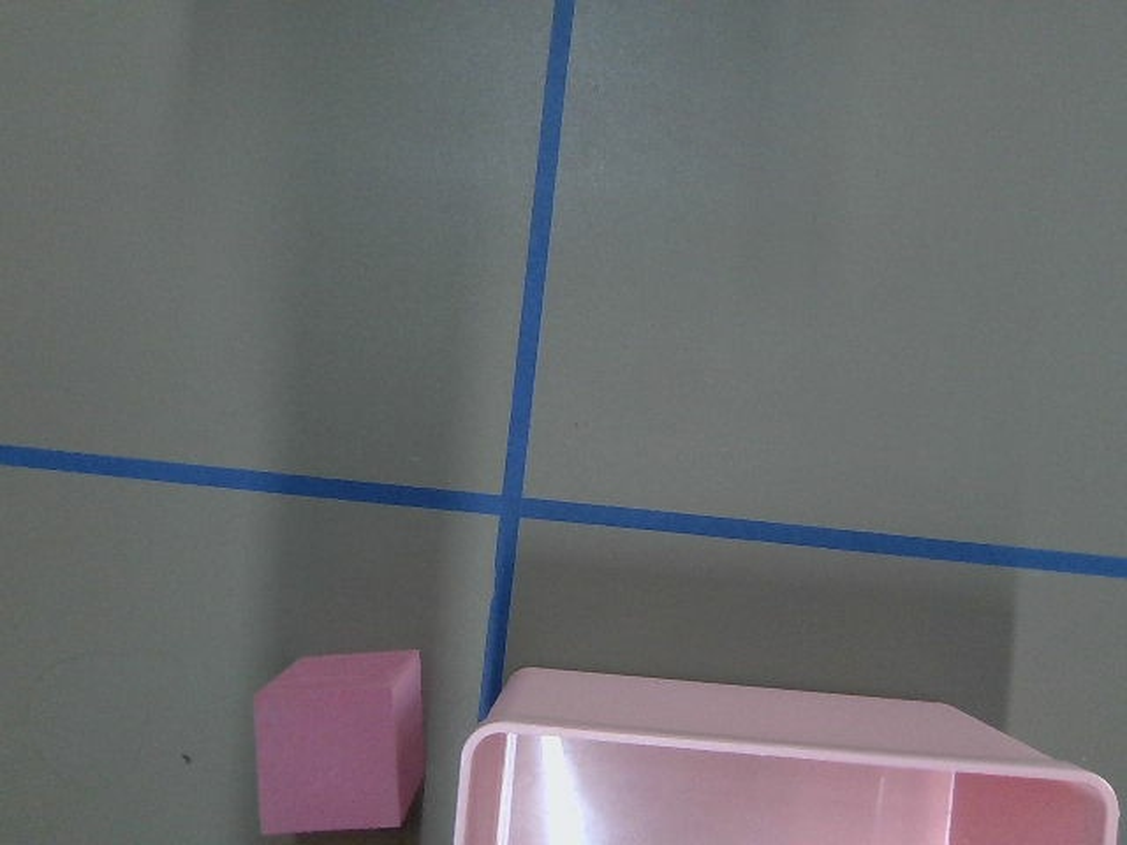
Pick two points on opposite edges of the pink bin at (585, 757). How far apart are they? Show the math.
Real size ≈ 23.0 cm
Edges: (462, 756), (1046, 756)
Size in the image = 1046 - 462 = 584 px
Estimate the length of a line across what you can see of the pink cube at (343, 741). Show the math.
Real size ≈ 7.6 cm
Edges: (257, 746), (423, 737)
Size in the image = √((423 - 257)² + (746 - 737)²) = 166 px
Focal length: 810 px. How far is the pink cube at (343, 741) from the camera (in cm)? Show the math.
Distance from the camera = focal length · real size / size in the image = 810 · 7.6 / 166 = 37.1 cm
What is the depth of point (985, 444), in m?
0.407
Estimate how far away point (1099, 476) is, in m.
0.407
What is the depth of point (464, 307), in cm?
40.7
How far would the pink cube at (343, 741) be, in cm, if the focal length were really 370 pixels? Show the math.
Distance from the camera = focal length · real size / size in the image = 370 · 7.6 / 166 = 16.9 cm
